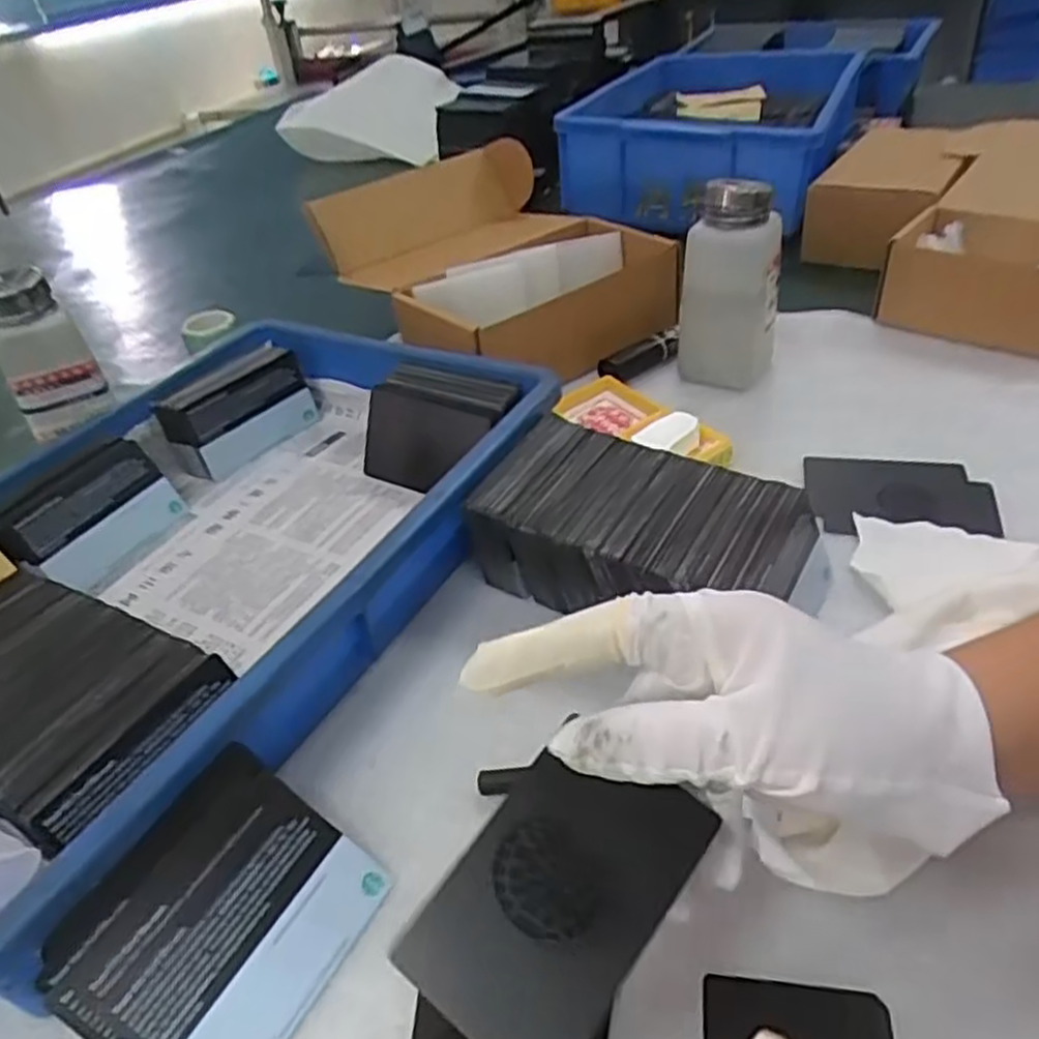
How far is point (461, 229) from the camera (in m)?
0.545
